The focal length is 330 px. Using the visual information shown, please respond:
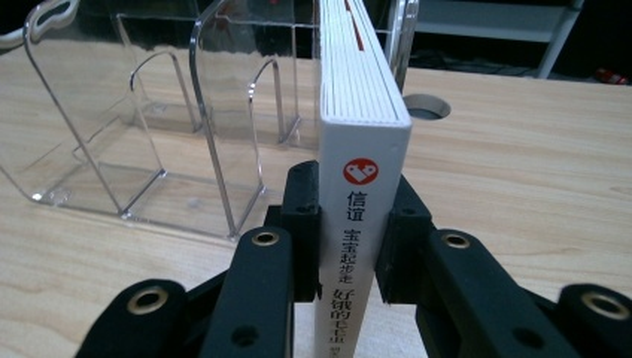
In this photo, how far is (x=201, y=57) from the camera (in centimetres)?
13.1

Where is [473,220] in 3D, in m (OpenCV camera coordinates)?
(0.103, 0.027, 0.212)

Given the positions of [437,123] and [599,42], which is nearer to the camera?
[437,123]

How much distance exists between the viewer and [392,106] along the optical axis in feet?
0.217

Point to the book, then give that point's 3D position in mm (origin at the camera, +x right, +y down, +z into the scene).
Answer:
[358,149], at (9, -6, 65)

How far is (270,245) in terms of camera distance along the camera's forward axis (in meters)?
0.069

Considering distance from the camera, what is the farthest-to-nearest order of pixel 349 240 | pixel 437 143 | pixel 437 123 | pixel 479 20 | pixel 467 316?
pixel 479 20 → pixel 437 123 → pixel 437 143 → pixel 349 240 → pixel 467 316

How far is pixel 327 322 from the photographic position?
9.8 centimetres

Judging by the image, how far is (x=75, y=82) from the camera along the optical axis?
6.48 inches

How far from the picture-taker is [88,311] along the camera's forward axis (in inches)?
6.76

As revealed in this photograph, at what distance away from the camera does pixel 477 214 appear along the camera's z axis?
215mm

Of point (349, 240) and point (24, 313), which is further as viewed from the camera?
point (24, 313)

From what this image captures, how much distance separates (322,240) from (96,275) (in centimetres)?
17.3

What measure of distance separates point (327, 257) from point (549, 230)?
0.189 metres

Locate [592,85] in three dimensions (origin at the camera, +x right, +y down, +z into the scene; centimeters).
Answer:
(29.3, -9.8, 34.0)

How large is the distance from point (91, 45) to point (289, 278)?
185 mm

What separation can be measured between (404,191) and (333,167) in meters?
0.025

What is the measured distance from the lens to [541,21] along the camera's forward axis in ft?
4.607
